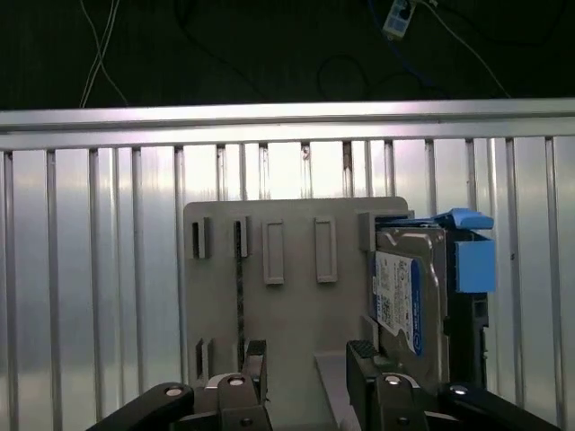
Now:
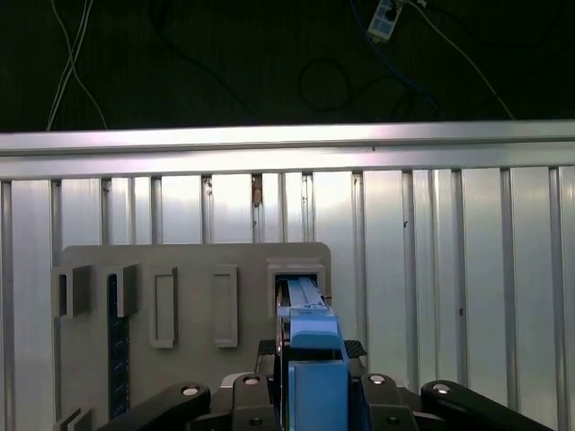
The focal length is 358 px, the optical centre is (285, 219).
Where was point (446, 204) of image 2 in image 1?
[501, 167]
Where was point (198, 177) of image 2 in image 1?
[298, 144]
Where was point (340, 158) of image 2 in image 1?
[415, 129]
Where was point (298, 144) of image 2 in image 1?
[381, 117]
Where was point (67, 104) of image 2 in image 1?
[96, 97]
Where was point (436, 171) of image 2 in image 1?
[492, 140]
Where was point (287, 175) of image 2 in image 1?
[371, 142]
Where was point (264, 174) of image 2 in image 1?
[353, 142]
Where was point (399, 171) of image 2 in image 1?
[463, 140]
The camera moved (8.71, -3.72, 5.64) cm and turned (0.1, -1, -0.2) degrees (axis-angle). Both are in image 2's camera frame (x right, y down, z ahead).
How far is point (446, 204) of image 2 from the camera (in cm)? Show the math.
In image 1: (501, 167)
Lens distortion: small
With the camera's turn undone = (501, 167) rotated by (-0.1, 1, 0.2) degrees = (510, 168)
Shift in x = 510 - 446 = 64 px
Pixels from centre = 510 - 285 = 225 px
Depth = (focal length × move right - pixels from centre × move ahead) / shift = (358 × 8.71 - 225 × 5.64) / 64 = (3118.18 - 1269) / 64 = 1849.18 / 64 = 28.9 cm
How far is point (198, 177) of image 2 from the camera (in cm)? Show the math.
In image 1: (298, 144)
Lens distortion: small
With the camera's turn undone = (298, 144) rotated by (-0.1, 1, 0.2) degrees = (305, 145)
Shift in x = 305 - 198 = 107 px
Pixels from centre = 305 - 285 = 20 px
Depth = (focal length × move right - pixels from centre × move ahead) / shift = (358 × 8.71 - 20 × 5.64) / 107 = (3118.18 - 112.8) / 107 = 3005.38 / 107 = 28.1 cm
